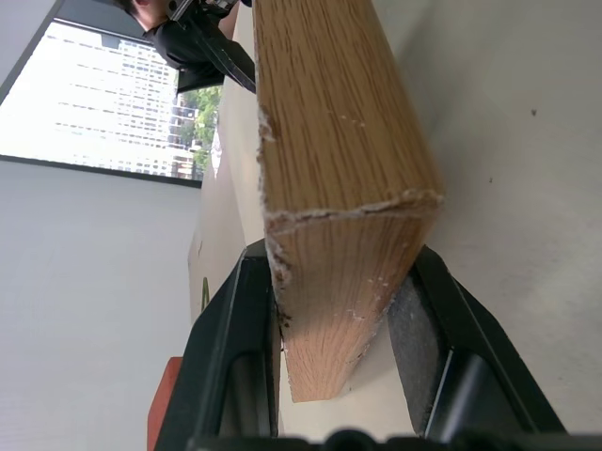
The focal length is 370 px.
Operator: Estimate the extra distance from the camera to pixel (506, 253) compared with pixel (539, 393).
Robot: It's 25 mm deeper.
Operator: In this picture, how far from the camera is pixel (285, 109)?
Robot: About 69 mm from the camera.
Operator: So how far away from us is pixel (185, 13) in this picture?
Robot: Estimated at 227 mm.
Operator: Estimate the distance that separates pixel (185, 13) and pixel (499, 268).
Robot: It's about 230 mm.
